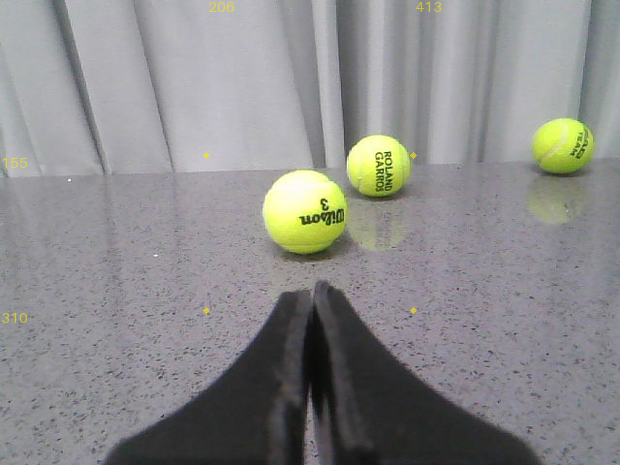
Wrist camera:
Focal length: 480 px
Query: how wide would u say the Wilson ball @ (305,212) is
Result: 65 millimetres.
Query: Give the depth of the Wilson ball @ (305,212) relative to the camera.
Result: 350 millimetres.
